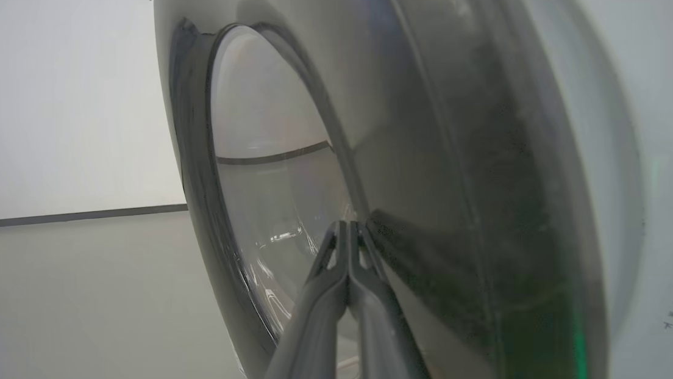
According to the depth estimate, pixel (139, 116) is 122 cm from the camera.
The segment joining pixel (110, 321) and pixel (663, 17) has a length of 102 cm.
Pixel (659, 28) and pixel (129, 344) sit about 93 cm from each other.
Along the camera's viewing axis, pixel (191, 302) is 83 cm out.
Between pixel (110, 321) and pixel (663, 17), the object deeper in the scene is pixel (110, 321).
